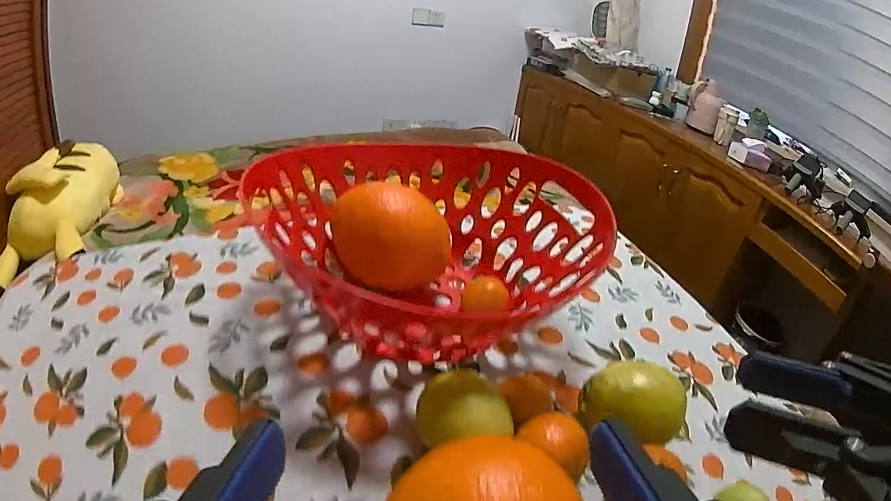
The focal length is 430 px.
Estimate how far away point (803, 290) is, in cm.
120.5
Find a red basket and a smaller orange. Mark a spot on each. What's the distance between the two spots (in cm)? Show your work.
Red basket: pixel (527, 252), depth ~ 34.0 cm
Smaller orange: pixel (484, 293), depth ~ 31.2 cm
Offset in the image plane ~ 5.1 cm
Depth offset = 34.0 - 31.2 = 2.8 cm
Distance = sqrt(offset in the image plane**2 + depth offset**2) = sqrt(5.1**2 + 2.8**2) = 5.8 cm
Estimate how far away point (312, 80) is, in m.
1.83
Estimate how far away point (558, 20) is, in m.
2.00
